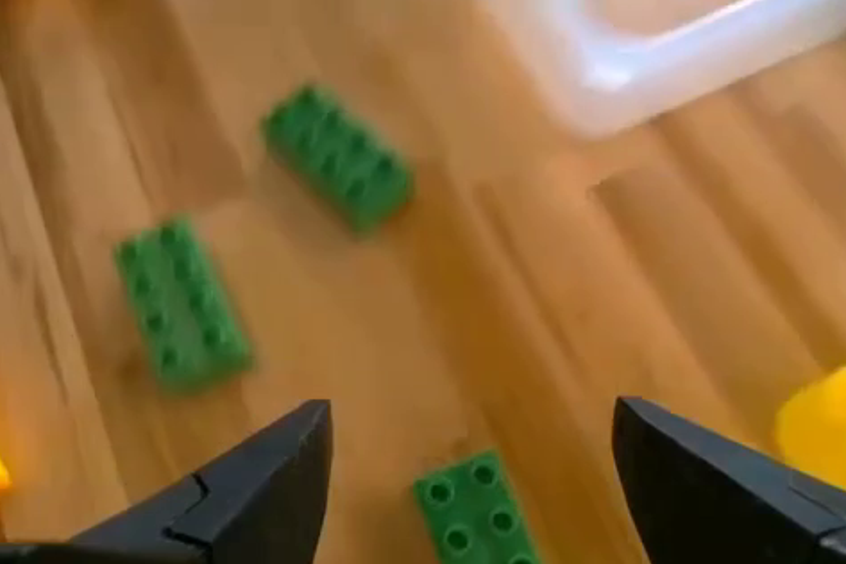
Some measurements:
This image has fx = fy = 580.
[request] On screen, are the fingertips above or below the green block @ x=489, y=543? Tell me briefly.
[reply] The fingertips appear above the green block @ x=489, y=543 in the photo.
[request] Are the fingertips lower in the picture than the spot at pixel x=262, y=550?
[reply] No.
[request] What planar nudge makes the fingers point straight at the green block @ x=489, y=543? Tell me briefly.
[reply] Slide 1.1 cm right and 8.2 cm down.
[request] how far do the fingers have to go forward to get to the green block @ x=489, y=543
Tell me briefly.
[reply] Something like 6.0 cm.
